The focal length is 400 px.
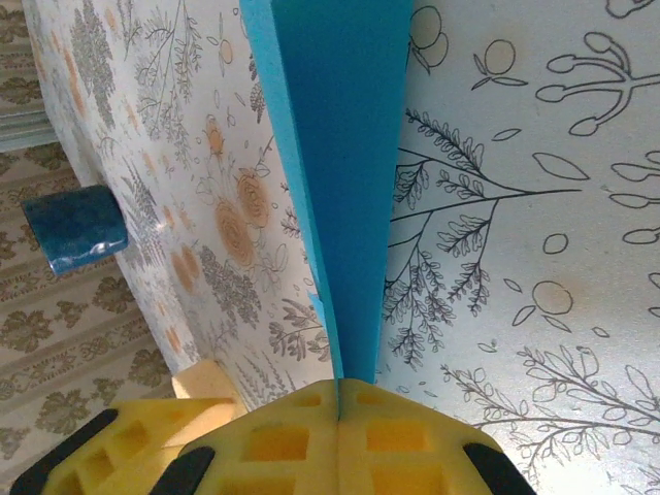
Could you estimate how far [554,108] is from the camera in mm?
78

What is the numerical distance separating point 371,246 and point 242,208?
0.12 meters

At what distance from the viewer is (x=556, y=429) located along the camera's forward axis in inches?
4.18

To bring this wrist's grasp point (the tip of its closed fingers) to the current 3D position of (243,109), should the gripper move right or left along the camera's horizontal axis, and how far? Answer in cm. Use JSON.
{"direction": "left", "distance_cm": 3.9}

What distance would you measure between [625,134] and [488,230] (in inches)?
1.41

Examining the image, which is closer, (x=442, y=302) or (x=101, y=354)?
(x=442, y=302)

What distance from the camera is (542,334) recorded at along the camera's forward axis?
9.9 centimetres

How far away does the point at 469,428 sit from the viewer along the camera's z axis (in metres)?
0.07

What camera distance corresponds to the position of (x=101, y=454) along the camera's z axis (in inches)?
5.23

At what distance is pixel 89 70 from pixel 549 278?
0.40m

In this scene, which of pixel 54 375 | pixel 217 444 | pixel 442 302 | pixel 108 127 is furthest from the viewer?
pixel 54 375

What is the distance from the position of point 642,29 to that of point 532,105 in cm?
2.0

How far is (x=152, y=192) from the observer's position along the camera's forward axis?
33.0 centimetres

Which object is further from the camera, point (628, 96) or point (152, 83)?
point (152, 83)

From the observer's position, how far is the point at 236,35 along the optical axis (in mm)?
153

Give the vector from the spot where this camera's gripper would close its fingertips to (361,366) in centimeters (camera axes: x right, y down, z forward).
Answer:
(0.7, -0.1, 2.4)

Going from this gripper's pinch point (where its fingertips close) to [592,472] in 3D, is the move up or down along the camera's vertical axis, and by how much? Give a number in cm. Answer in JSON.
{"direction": "down", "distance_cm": 2.2}

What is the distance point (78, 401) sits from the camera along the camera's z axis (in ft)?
2.08

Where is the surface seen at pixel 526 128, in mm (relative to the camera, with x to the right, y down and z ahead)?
(41, -25, 84)

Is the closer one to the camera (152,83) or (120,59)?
(152,83)

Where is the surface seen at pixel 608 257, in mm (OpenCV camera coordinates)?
(56, 2, 81)

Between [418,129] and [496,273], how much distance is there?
0.04m

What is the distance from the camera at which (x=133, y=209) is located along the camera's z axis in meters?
0.41

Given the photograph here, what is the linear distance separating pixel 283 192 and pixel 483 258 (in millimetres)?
92

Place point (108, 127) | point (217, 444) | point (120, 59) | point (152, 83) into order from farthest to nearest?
1. point (108, 127)
2. point (120, 59)
3. point (152, 83)
4. point (217, 444)

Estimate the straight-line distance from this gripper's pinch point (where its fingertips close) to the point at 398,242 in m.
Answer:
0.05

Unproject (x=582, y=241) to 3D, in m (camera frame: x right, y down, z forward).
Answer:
(0.052, -0.001, 0.084)
